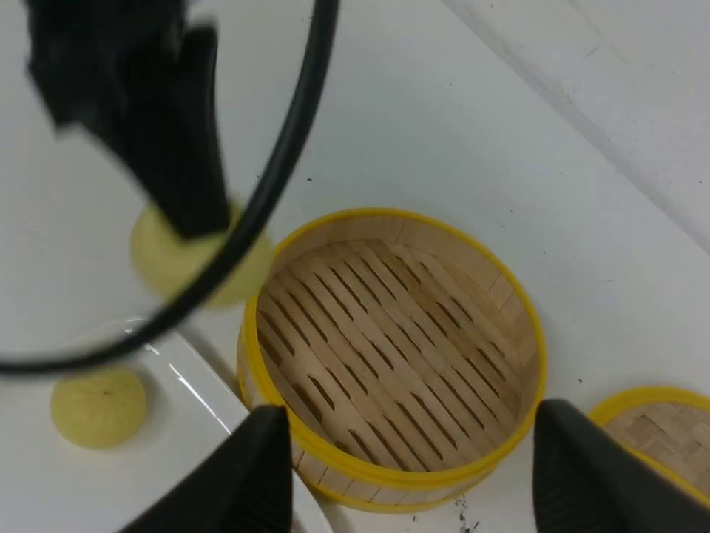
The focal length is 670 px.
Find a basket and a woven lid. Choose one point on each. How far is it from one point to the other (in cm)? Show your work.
Basket: pixel (391, 341), depth ≈ 52.1 cm
Woven lid: pixel (681, 431), depth ≈ 53.3 cm
Offset across the image ≈ 24.0 cm
Depth offset = 53.3 - 52.1 = 1.2 cm
Straight-line distance = sqrt(offset across the image^2 + depth offset^2) = sqrt(24.0^2 + 1.2^2) = 24.0 cm
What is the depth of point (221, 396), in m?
0.47
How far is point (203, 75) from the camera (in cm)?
24.7
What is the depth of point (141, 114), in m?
0.23
